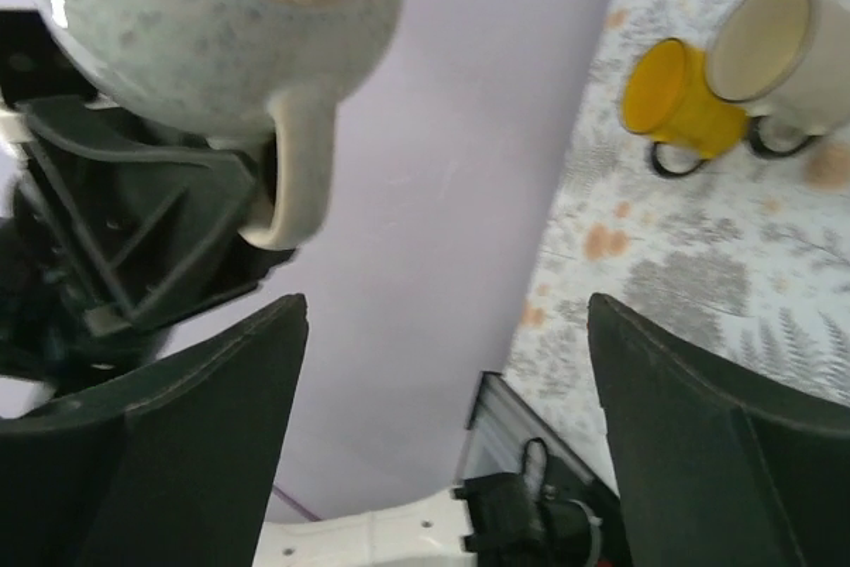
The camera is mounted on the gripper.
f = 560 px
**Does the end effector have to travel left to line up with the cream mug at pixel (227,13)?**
yes

